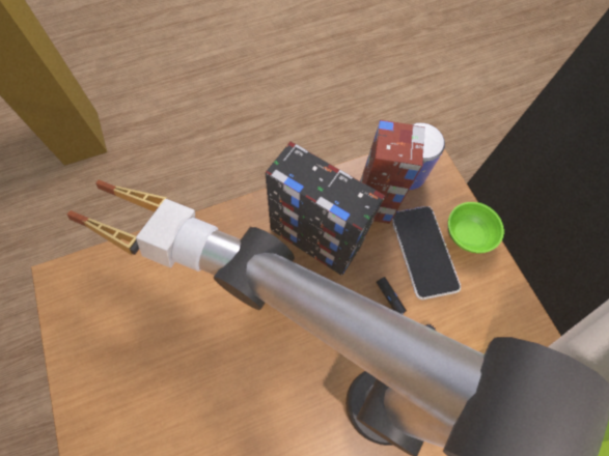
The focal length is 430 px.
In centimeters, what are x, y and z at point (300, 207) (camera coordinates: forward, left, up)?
(59.5, 0.6, 2.8)

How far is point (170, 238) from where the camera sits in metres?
0.578

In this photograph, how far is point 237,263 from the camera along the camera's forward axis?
1.842ft

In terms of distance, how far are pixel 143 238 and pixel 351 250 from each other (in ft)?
0.937

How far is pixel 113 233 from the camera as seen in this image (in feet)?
1.975

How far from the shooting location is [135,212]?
176.6 centimetres

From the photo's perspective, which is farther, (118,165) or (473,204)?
(118,165)

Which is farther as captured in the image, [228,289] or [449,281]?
[449,281]

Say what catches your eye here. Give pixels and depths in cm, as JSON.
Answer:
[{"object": "box", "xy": [319, 206], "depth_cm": 55.6}, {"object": "bowl", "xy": [475, 227], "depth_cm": 77.0}, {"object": "phone", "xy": [425, 253], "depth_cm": 74.4}]

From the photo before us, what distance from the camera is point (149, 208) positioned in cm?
63.6

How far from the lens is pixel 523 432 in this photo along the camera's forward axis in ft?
0.864

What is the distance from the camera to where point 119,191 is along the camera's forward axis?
0.632m

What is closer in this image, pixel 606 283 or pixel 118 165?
pixel 606 283

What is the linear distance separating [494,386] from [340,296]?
17.2 cm

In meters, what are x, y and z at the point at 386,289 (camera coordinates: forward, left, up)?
(0.707, -0.132, -0.100)

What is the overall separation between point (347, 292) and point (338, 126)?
1.623m

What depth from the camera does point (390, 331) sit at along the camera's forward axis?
1.213 ft

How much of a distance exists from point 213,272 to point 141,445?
28.0 centimetres
